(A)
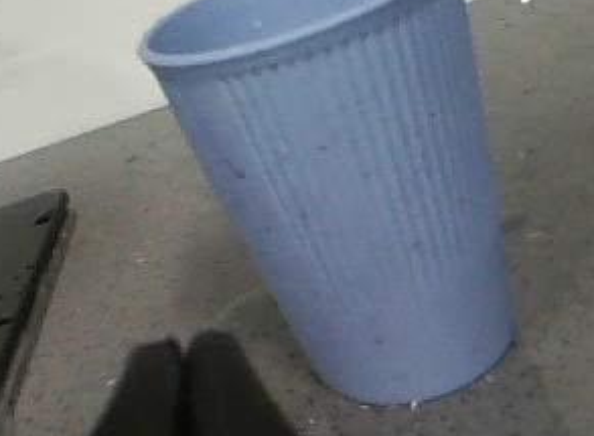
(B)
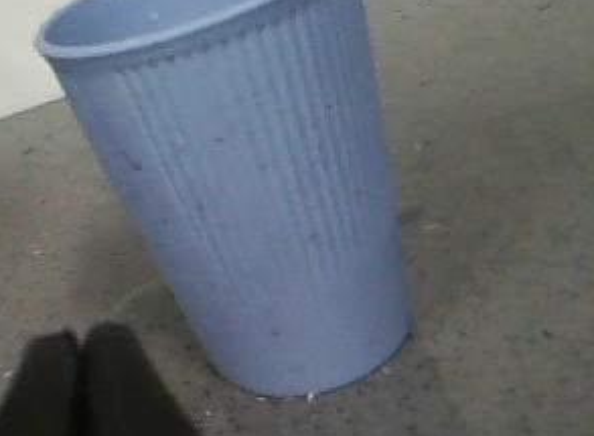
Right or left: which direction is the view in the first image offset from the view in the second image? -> left
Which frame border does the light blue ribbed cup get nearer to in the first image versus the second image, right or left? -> right
